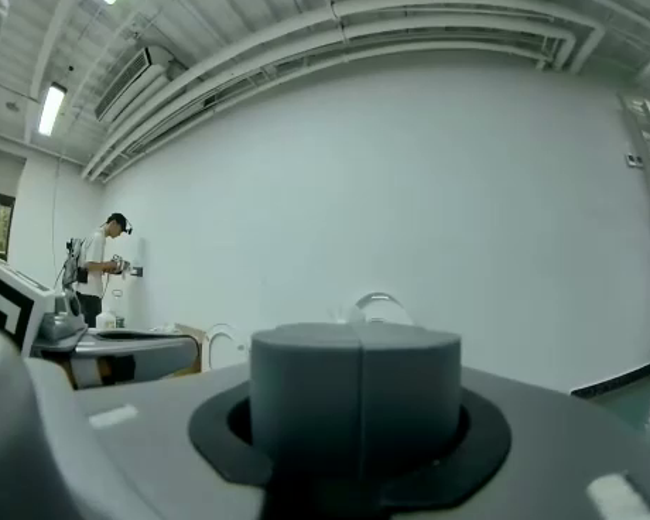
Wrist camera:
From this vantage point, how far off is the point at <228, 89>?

Approximately 1.56 meters.

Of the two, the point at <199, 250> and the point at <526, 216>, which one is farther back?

The point at <199, 250>.

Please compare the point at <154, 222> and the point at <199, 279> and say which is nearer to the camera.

The point at <199, 279>.

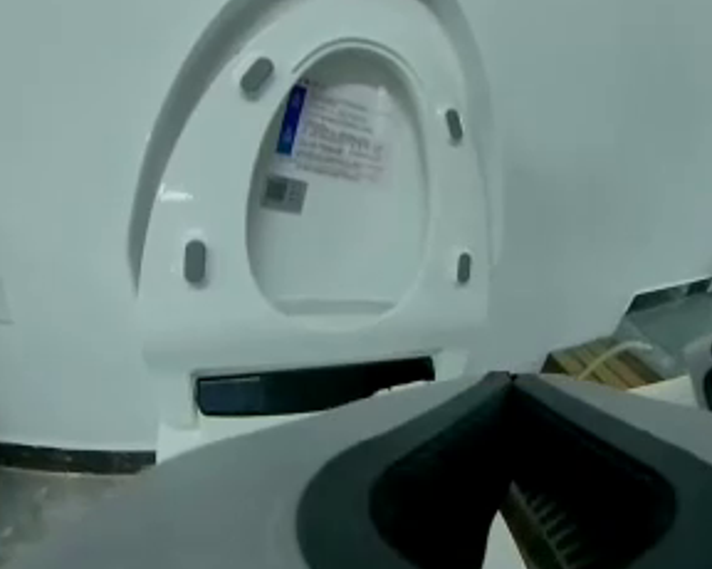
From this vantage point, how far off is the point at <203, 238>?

Approximately 0.35 meters.

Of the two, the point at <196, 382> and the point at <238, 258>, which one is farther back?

The point at <196, 382>.

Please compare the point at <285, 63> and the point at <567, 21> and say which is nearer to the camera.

The point at <285, 63>.

